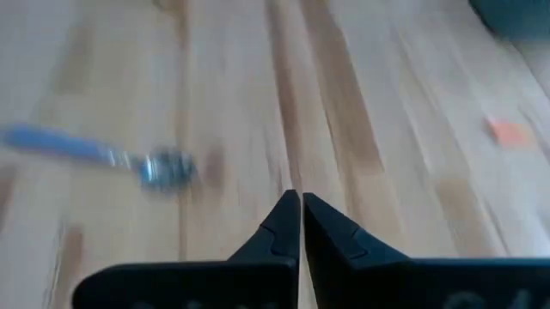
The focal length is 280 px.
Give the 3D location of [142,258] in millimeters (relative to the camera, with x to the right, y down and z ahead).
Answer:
(-103, 77, 206)

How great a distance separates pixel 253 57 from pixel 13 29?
249 millimetres

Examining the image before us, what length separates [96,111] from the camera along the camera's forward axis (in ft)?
0.837

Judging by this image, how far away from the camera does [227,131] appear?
259 millimetres

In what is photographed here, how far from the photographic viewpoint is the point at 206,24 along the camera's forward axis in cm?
31.6

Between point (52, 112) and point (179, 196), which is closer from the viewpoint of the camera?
point (179, 196)

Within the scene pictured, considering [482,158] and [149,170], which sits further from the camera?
[482,158]

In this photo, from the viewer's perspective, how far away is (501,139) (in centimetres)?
28.6

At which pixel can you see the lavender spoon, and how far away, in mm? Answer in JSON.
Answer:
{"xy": [102, 154], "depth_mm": 238}

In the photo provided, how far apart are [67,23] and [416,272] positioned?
0.392 meters

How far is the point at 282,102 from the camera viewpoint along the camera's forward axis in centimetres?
28.0

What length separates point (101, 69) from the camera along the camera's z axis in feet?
0.904

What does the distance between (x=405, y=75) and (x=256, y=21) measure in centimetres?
18.3

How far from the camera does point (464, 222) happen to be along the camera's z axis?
0.797ft

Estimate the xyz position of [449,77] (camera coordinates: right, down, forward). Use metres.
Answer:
(0.196, -0.089, 0.318)

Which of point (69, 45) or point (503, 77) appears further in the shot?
point (503, 77)

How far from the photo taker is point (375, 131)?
0.904 feet
